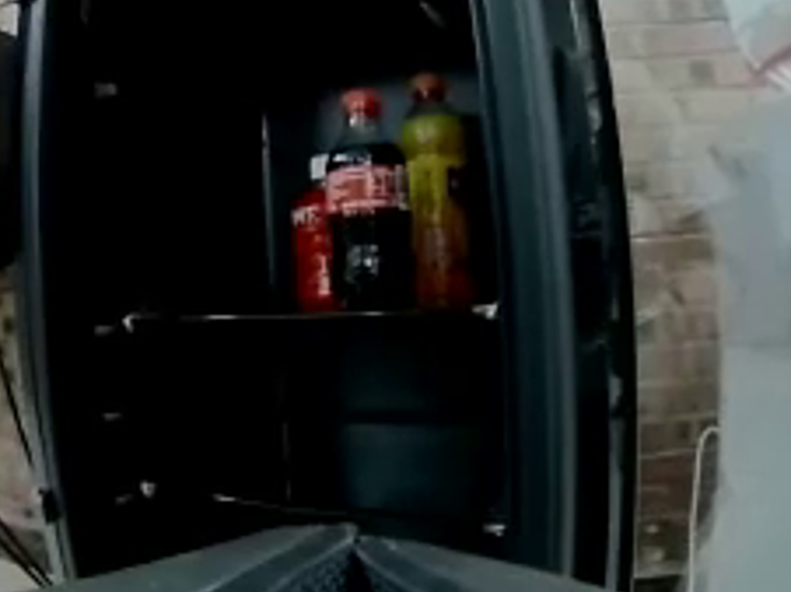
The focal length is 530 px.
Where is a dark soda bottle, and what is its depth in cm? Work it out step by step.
Location: (369, 225)
Endpoints: (356, 89), (378, 305)
Size in pixels = sqrt((378 - 356)**2 + (305 - 89)**2) = 217 px
Real size ~ 16.0 cm
Depth = focal length * real size / size in pixels = 530 * 16.0 / 217 = 39.1 cm
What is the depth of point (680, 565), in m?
0.787
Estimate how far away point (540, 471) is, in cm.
16.9
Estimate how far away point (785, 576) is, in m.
0.501
